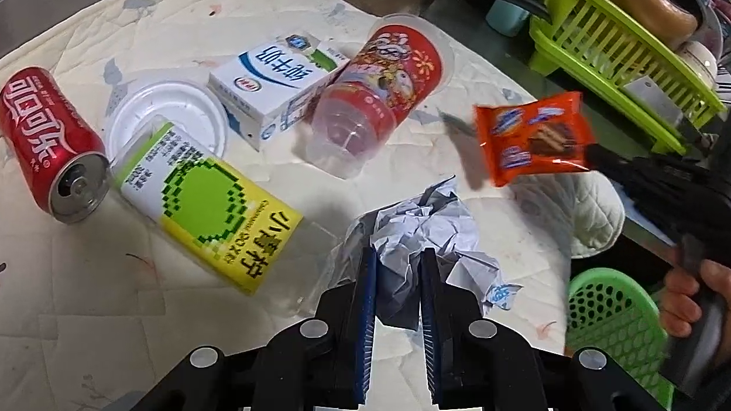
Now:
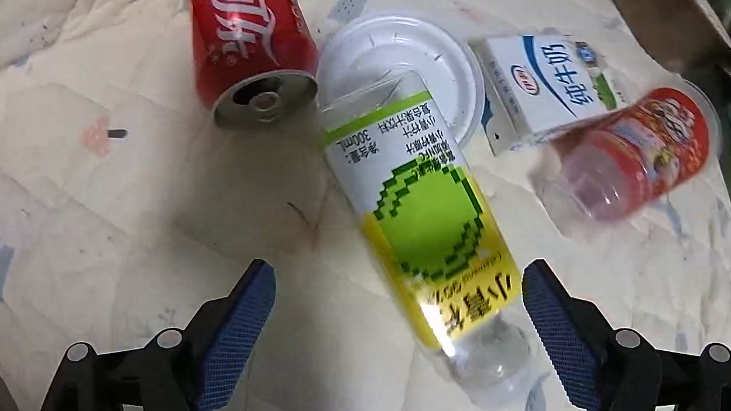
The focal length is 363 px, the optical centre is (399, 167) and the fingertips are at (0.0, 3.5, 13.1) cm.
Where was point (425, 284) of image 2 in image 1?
[221, 244]
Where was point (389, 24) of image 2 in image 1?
[143, 97]
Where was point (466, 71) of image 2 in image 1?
[208, 102]
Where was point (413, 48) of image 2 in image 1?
[167, 107]
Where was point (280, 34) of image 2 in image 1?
[70, 134]
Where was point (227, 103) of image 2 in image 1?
[56, 197]
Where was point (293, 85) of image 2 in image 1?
[94, 167]
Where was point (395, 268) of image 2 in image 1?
[197, 245]
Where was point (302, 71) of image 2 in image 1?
[92, 151]
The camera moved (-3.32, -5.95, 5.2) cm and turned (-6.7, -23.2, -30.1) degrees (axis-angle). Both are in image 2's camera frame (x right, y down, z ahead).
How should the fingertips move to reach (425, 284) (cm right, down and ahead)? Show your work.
In image 1: (221, 244)
Lens distortion: significant, but it mostly cancels in the depth
With the camera's turn undone = (221, 244) rotated by (6.7, 23.2, 30.1) degrees = (373, 143)
Parallax in y = 143 - 284 = -141 px
Pixels from centre = 143 - 167 = -24 px
Depth = (focal length · move down - pixels from centre · move ahead) / parallax = (363 · (-5.95) - (-24) · 5.2) / (-141) = (-2159.85 - (-124.8)) / (-141) = -2035.05 / (-141) = 14.4 cm
Right of the camera ≈ 1.1 cm
Down from the camera ≈ 4.9 cm
From the fingertips = (right, down, depth) - fingertips = (1.1, 4.9, 14.4) - (0.0, 3.5, 13.1) = (1.1, 1.4, 1.3) cm
Is that point where the fingertips would close? maybe
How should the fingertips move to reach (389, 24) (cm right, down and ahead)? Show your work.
In image 1: (143, 97)
Lens distortion: too large to triangulate
Estimated depth ≈ 20.7 cm
Right of the camera ≈ -0.6 cm
Down from the camera ≈ -8.6 cm
From the fingertips = (right, down, depth) - fingertips = (-0.6, -8.6, 20.7) - (0.0, 3.5, 13.1) = (-0.6, -12.1, 7.6) cm
Is that point where the fingertips would close? no
